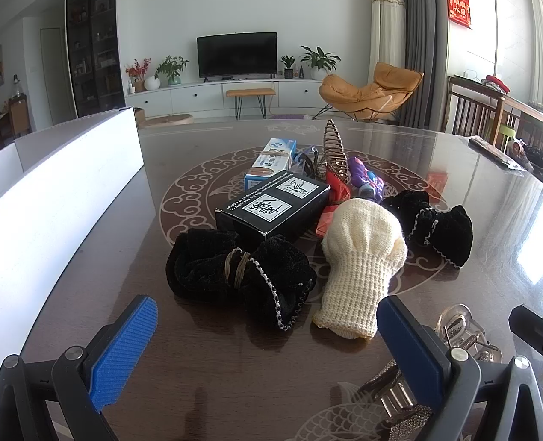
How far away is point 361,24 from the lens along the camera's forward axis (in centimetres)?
225.9

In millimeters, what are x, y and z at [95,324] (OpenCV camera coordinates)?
(-133, 79, 156)

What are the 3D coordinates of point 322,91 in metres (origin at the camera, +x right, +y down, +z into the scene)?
(0.423, -1.061, 1.958)

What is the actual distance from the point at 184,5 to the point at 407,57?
8.270 ft

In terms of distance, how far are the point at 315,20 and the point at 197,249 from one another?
311.4cm

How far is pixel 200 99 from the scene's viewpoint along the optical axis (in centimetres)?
262.9

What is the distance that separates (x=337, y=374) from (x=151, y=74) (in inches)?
133.89

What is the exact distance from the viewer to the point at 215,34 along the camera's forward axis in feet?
7.765

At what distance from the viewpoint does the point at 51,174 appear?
17.8cm

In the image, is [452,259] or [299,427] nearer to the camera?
[299,427]

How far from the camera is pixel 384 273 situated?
16.4 centimetres

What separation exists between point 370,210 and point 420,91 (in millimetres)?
2701

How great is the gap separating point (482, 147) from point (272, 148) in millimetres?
607

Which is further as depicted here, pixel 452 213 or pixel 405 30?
pixel 405 30

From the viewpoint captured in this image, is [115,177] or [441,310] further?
[115,177]

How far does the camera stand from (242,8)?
219.5 centimetres

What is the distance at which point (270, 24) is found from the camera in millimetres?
2316

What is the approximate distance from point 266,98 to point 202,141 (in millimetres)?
2418

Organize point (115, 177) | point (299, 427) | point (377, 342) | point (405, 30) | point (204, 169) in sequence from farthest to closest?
point (405, 30)
point (204, 169)
point (115, 177)
point (377, 342)
point (299, 427)

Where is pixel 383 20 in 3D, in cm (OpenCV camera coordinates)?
(121.0, -211.6, 200.0)

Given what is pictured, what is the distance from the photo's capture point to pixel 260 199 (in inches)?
9.10

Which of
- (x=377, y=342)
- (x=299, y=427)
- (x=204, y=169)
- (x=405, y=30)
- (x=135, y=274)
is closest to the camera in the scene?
(x=299, y=427)

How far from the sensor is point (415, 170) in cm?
39.2
